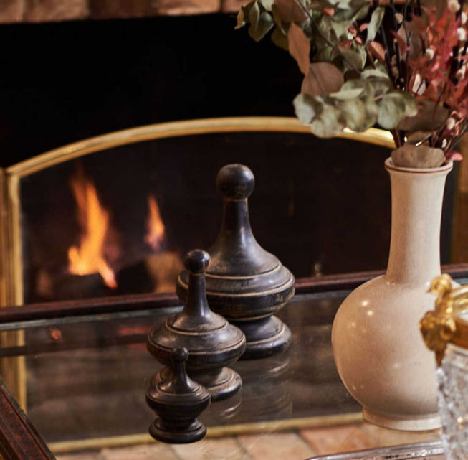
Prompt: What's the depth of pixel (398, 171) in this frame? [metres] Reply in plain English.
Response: Seen from the camera, pixel (398, 171) lies at a depth of 1.759 metres.

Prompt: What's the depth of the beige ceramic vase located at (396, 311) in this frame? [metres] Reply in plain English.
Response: Seen from the camera, the beige ceramic vase located at (396, 311) lies at a depth of 1.756 metres.

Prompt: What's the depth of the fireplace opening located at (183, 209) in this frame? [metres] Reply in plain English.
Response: Seen from the camera, the fireplace opening located at (183, 209) lies at a depth of 3.322 metres.

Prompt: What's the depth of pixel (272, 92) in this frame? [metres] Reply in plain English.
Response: Seen from the camera, pixel (272, 92) lies at a depth of 3.314 metres.

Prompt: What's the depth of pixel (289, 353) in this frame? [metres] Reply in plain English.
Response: Seen from the camera, pixel (289, 353) lies at a depth of 2.074 metres.

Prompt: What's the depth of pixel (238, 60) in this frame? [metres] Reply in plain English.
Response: Seen from the camera, pixel (238, 60) lies at a depth of 3.274 metres.

